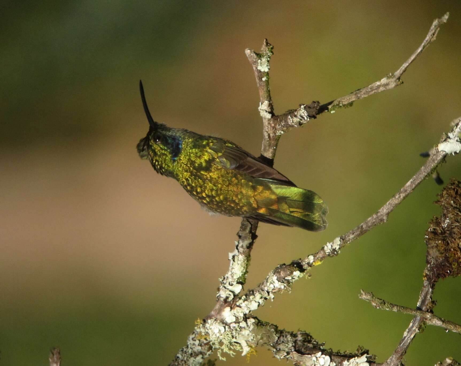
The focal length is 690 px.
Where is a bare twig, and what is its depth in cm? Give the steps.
Location: (364, 91)
Endpoints: (283, 131), (449, 14)
Span in pixels = sqrt((449 - 283)**2 + (131 - 14)**2) = 203 px
Real span ~ 8.0 cm
Distance from the camera = focal length * real span / span in pixels = 690 * 8.0 / 203 = 27.2 cm
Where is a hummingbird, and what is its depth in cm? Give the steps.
Location: (228, 177)
Endpoints: (144, 137), (326, 225)
Span in pixels = sqrt((326 - 144)**2 + (225 - 137)**2) = 202 px
Real span ~ 8.7 cm
Distance from the camera = focal length * real span / span in pixels = 690 * 8.7 / 202 = 29.7 cm
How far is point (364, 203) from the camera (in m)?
0.373
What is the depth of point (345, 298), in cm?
36.0
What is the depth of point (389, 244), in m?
0.359
